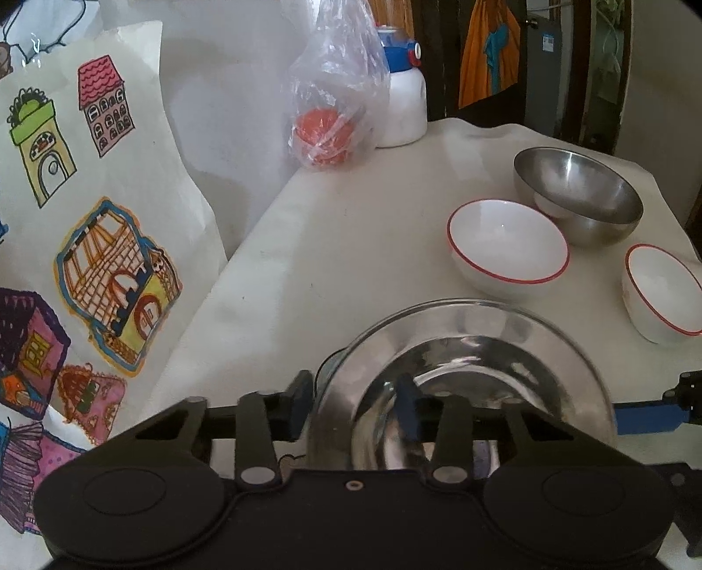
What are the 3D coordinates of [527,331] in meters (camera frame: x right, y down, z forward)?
(0.103, 0.017, 0.175)

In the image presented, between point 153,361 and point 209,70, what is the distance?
24.6 cm

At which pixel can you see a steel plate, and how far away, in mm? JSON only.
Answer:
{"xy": [482, 350], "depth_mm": 183}

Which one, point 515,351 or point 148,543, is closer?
point 148,543

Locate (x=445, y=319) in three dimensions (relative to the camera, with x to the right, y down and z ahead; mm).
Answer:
(53, 10, 186)

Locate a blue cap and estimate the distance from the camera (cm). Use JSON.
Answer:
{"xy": [399, 60], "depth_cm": 30.8}

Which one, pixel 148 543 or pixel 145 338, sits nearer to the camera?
pixel 148 543

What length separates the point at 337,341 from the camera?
0.708ft

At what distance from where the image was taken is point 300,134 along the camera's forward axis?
33.3 cm

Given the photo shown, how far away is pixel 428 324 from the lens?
0.608ft

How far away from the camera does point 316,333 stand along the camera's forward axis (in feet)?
0.727

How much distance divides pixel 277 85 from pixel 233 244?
0.197 metres

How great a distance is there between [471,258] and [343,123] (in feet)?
0.686

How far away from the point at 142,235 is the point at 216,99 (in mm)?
143

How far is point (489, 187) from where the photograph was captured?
0.311 m

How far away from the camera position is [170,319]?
0.724ft

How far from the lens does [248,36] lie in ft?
0.792

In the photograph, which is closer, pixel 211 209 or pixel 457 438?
pixel 457 438

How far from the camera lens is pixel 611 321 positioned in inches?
7.50

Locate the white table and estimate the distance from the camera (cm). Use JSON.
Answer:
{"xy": [351, 245], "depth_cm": 27.7}
